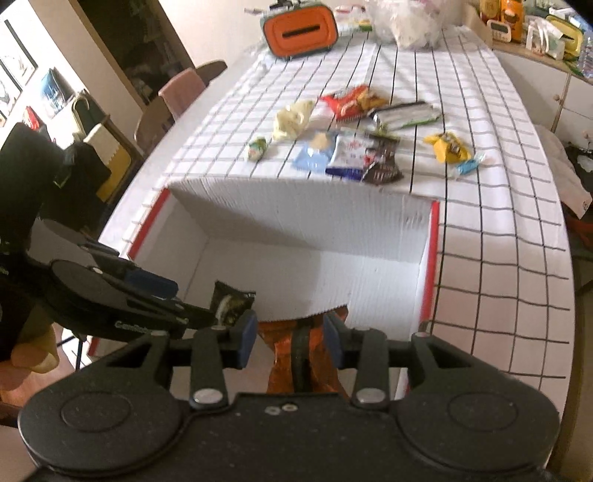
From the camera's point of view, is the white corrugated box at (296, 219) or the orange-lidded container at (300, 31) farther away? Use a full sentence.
Out of the orange-lidded container at (300, 31) and the white corrugated box at (296, 219), the one further from the camera is the orange-lidded container.

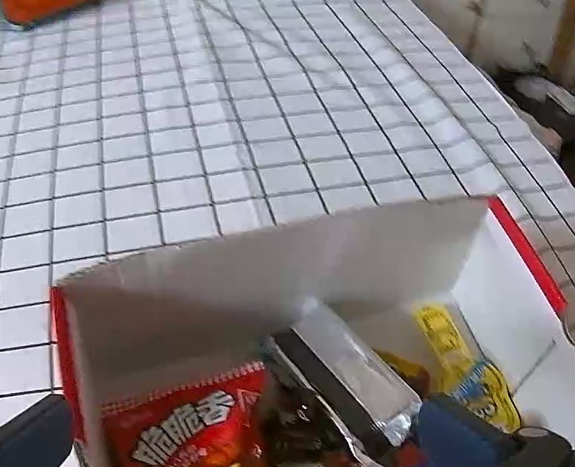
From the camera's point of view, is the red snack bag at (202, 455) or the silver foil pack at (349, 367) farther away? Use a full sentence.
Out of the silver foil pack at (349, 367) and the red snack bag at (202, 455), the one further from the camera is the silver foil pack.

